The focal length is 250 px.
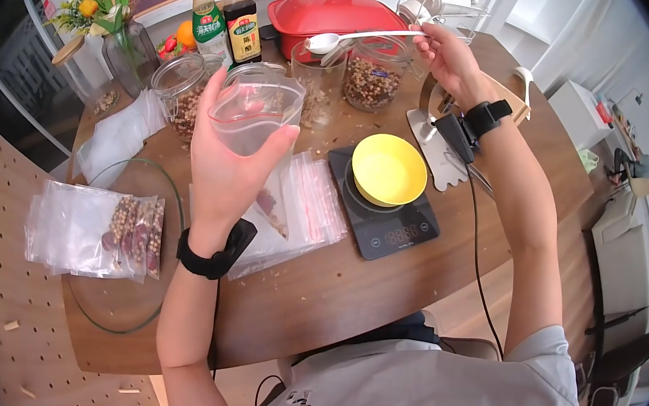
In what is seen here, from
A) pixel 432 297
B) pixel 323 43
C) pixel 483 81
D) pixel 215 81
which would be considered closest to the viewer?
pixel 215 81

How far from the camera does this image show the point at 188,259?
20.4 cm

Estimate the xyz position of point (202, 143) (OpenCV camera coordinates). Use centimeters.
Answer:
(-10.0, -5.0, 18.2)

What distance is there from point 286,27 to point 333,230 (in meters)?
0.429

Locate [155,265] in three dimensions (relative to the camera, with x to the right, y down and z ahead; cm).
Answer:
(-26.2, 9.3, 30.6)

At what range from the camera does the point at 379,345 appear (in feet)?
1.353

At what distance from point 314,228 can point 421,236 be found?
0.175 meters

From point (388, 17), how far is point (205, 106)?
0.526m

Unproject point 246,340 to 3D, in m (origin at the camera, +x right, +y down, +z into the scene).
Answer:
(-0.112, 0.196, 0.301)

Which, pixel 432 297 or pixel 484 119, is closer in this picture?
pixel 484 119

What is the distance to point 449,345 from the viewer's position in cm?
50.2

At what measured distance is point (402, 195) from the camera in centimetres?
38.0

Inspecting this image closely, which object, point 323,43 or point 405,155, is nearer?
point 323,43

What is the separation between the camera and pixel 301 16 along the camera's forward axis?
1.396 ft

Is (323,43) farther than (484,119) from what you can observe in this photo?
Yes

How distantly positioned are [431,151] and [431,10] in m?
0.420

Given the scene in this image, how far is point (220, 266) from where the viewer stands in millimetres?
231

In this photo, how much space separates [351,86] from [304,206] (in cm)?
25.1

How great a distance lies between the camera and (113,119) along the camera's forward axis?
0.400 m

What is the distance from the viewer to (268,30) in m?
0.474

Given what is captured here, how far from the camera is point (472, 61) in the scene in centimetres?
23.2

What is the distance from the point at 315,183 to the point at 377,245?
0.135 metres

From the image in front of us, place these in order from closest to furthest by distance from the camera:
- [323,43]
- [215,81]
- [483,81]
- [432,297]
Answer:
[215,81]
[483,81]
[323,43]
[432,297]
